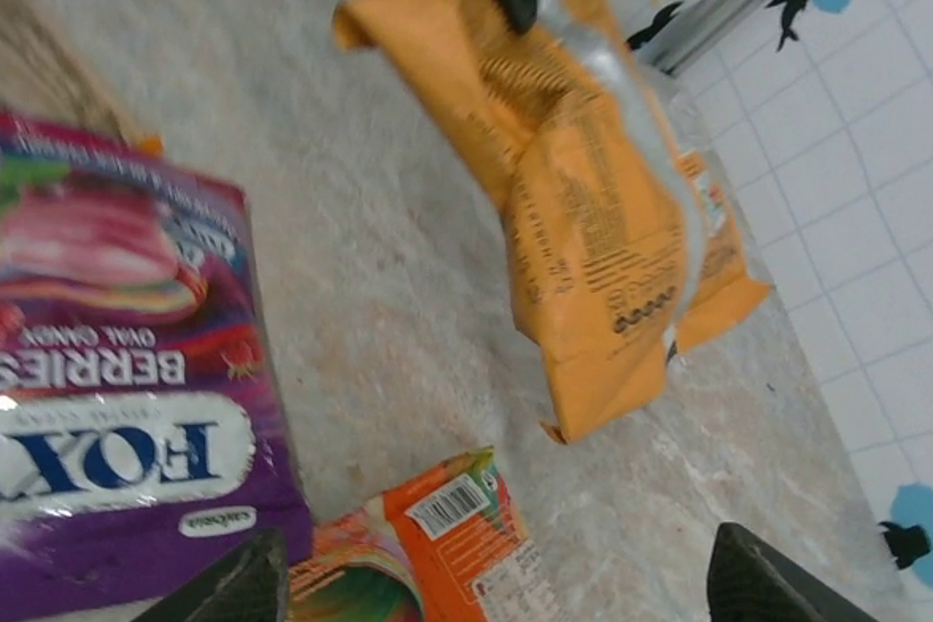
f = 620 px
Determine the left-right offset of the purple berry-candy packet seen at (x=108, y=412) from the fingertips. 119 mm to the left
Along the approach direction, how far must the gripper still advance to reach the purple berry-candy packet seen at (x=108, y=412)? roughly 87 mm
